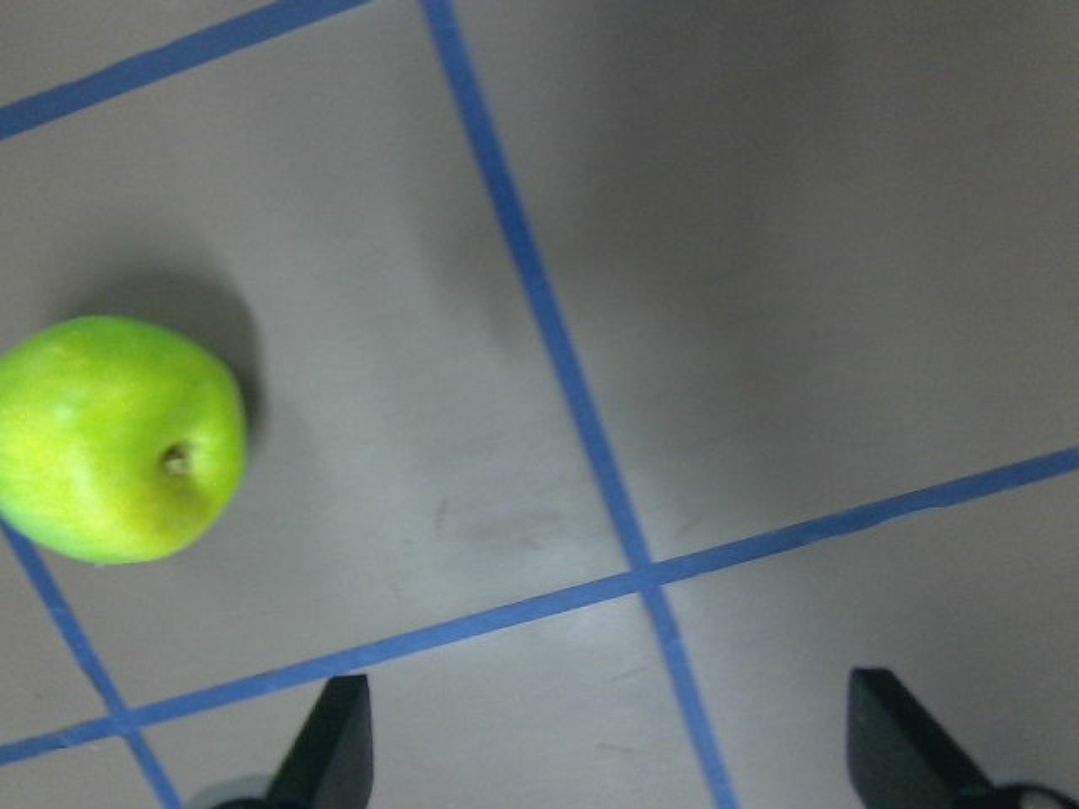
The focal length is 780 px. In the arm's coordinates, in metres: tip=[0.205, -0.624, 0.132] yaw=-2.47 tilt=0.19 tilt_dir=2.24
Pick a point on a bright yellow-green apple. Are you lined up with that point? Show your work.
Bright yellow-green apple: at (122, 417)
Where the gripper would land: (577, 454)
Gap right in the image ≈ -0.146 m
Gap up in the image ≈ 0.029 m
Image right, in the arm's axes = (cos(yaw), sin(yaw)) = (cos(-2.47), sin(-2.47)) = (-0.783, -0.622)
Image up, in the arm's axes = (-sin(yaw), cos(yaw)) = (0.622, -0.783)
Move = gap right × image right + gap up × image up = -0.146 × (-0.783, -0.622) + 0.029 × (0.622, -0.783) = (0.132, 0.068) m
New position = tip + move = (0.205, -0.624) + (0.132, 0.068) = (0.337, -0.556) m
Distance to move = √(0.132² + 0.068²) = 0.148 m
Lined up (within 0.02 m)? 0.148 ≥ 0.02, so no
